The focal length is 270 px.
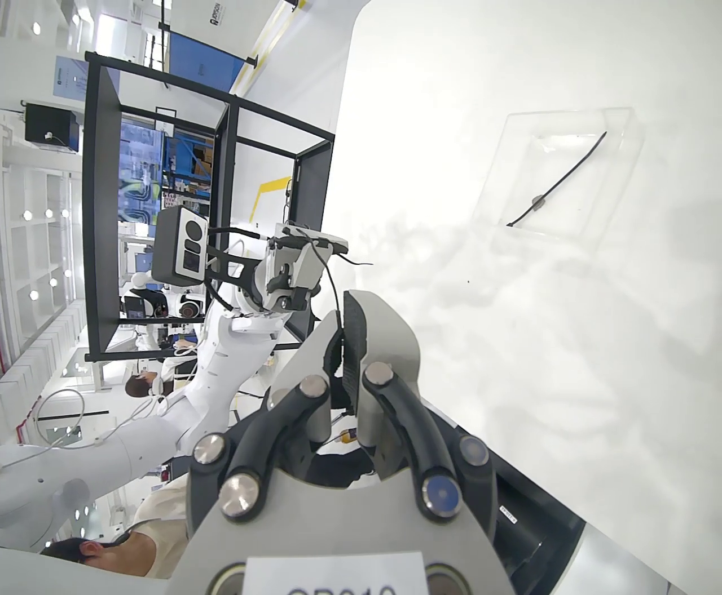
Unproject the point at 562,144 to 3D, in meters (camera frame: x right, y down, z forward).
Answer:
(0.186, -0.137, 0.221)

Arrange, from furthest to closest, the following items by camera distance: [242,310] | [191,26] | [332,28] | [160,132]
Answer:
[160,132], [191,26], [332,28], [242,310]

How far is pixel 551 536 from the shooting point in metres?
0.457

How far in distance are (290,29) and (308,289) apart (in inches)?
153.50

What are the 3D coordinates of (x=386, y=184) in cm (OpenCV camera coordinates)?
(5.3, -17.9, 42.1)

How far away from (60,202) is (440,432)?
19.010ft

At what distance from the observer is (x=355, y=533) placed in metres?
0.052

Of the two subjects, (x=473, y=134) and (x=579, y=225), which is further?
(x=473, y=134)

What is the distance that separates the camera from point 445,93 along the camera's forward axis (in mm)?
324

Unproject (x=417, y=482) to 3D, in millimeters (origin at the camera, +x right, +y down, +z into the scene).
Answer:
(14, 41, 59)

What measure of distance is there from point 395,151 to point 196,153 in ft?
15.971

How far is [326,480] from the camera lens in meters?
0.829

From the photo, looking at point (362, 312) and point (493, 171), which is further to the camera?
point (493, 171)

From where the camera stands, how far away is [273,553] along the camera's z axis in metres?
0.050

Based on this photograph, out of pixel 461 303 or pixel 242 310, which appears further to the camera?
pixel 242 310

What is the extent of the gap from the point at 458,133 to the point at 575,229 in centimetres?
18.0

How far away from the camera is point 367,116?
465mm

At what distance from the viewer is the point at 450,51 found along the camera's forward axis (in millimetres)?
315

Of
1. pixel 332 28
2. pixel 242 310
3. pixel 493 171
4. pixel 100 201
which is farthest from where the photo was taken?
pixel 332 28

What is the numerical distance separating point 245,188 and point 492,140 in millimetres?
4144

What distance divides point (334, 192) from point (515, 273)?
0.404 m

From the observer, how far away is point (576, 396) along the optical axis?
0.214m

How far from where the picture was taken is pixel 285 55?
281.3cm
